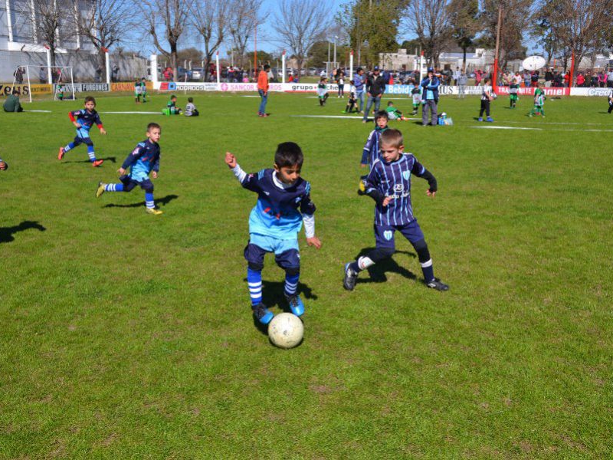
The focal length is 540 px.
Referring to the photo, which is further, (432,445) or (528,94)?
(528,94)

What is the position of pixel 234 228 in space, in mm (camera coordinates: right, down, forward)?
(-1272, -20, 9482)

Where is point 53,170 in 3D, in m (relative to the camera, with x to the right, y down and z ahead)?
(-6.78, -1.59, 14.52)

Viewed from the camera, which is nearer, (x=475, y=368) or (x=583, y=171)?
(x=475, y=368)

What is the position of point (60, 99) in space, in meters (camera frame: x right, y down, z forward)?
(-18.60, -9.87, 40.92)

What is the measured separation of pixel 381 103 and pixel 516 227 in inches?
1194

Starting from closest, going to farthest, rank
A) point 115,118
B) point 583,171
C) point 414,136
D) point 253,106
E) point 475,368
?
point 475,368, point 583,171, point 414,136, point 115,118, point 253,106

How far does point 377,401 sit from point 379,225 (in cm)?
264

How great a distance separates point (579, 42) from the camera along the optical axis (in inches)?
2291

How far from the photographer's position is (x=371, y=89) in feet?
83.1

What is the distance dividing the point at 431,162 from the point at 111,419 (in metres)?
13.0

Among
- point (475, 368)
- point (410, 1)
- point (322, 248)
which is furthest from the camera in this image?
point (410, 1)

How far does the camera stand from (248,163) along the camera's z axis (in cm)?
1527

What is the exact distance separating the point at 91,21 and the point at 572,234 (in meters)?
70.0

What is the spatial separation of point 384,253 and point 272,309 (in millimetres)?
1527

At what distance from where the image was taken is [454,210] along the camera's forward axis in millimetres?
10572

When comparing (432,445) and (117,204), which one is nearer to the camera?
(432,445)

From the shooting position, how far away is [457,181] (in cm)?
1318

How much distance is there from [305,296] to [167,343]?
6.09ft

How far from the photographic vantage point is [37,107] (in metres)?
34.0

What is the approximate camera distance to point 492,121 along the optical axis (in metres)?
26.1

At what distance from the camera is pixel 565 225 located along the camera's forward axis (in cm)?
942

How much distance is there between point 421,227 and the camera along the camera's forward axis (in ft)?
30.9
